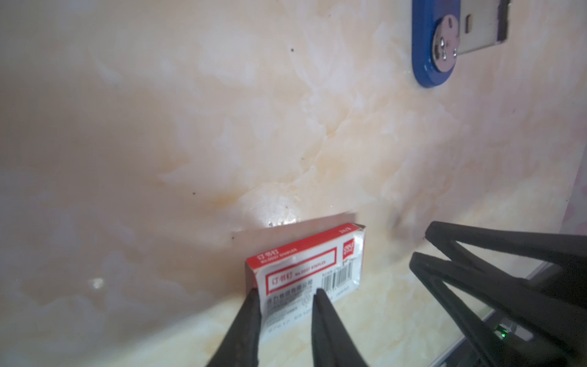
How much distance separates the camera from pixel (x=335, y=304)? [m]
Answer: 0.141 metres
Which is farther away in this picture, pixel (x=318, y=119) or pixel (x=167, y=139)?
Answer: pixel (x=318, y=119)
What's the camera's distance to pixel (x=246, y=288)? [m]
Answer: 0.105 metres
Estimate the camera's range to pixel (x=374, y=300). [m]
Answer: 0.161 metres
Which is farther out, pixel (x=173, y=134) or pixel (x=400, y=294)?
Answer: pixel (x=400, y=294)
